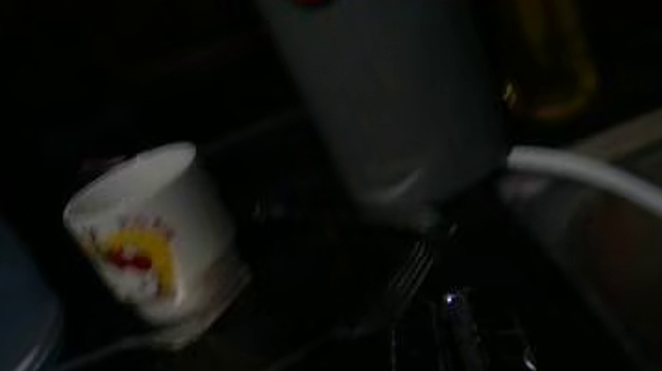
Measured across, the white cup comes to 3.1 in.
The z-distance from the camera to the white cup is 16.5 in.
